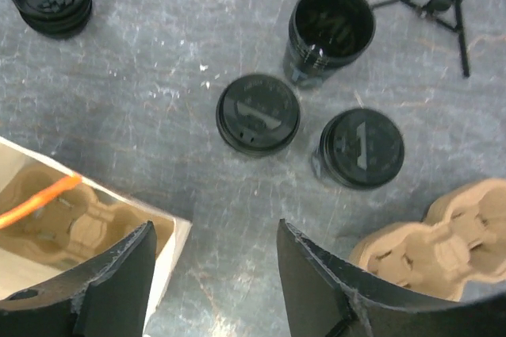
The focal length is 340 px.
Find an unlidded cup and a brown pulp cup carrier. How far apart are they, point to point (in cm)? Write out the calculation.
Unlidded cup: at (331, 24), depth ≈ 40.5 cm
Brown pulp cup carrier: at (477, 241), depth ≈ 41.7 cm
Offset in the image plane ≈ 31.8 cm
Depth offset = 41.7 - 40.5 = 1.2 cm
Distance = √(offset in the image plane² + depth offset²) = √(31.8² + 1.2²) = 31.8 cm
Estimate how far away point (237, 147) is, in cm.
35.9
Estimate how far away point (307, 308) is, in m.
0.102
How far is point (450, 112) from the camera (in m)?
0.471
